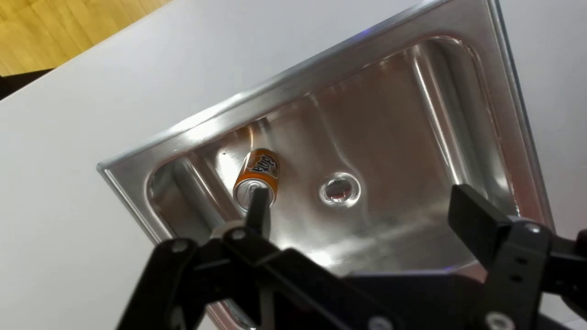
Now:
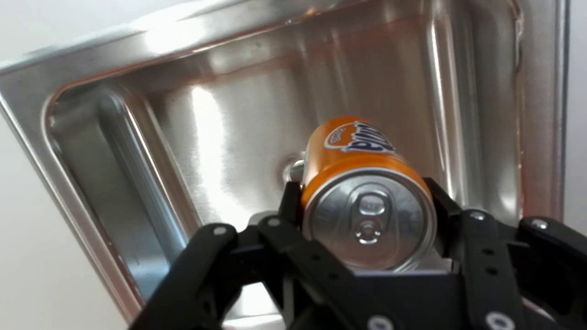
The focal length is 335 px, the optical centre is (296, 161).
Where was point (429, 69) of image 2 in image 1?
[420, 93]
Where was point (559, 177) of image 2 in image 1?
[533, 159]
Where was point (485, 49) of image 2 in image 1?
[458, 75]
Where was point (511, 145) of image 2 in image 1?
[492, 142]
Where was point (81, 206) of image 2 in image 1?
hidden
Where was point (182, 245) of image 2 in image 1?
hidden
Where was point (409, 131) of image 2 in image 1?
[414, 140]
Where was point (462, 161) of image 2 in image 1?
[461, 156]
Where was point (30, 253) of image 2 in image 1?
hidden
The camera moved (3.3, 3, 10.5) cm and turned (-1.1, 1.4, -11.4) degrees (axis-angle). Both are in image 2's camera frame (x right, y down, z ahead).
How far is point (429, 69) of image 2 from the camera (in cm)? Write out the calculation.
Same point in image 1: (420, 93)
Lens distortion: small
With the camera's turn undone = (420, 93) rotated by (1.1, -1.4, 11.4) degrees = (423, 112)
Shift in y = 112 − 69 = 43 px
Pixels from centre = 112 − 161 = -49 px
Depth = (focal length × move down − pixels from centre × move ahead) ÷ shift = (335 × 3 − (-49) × 10.5) ÷ 43 = (1005 − (-514.5)) ÷ 43 = 1519.5 ÷ 43 = 35.3 cm
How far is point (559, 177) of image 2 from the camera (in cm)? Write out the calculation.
Same point in image 1: (533, 159)
Lens distortion: small
With the camera's turn undone = (533, 159) rotated by (1.1, -1.4, 11.4) degrees = (517, 198)
Shift in x = 517 − 559 = -42 px
Pixels from centre = 517 − 296 = 221 px
Depth = (focal length × move right − pixels from centre × move ahead) ÷ shift = (335 × 3.3 − 221 × 10.5) ÷ (-42) = (1105.5 − 2320.5) ÷ (-42) = -1215 ÷ (-42) = 28.9 cm
